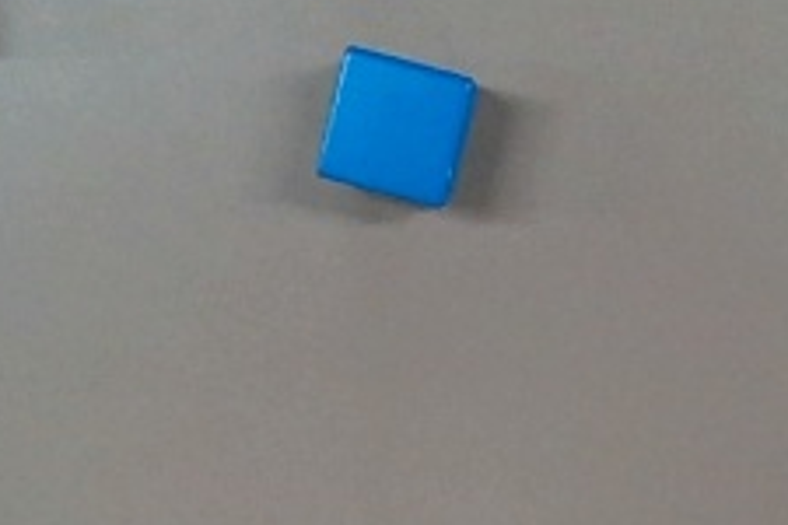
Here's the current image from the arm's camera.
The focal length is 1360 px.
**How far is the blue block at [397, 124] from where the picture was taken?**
48.5cm

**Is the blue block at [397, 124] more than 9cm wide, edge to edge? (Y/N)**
N

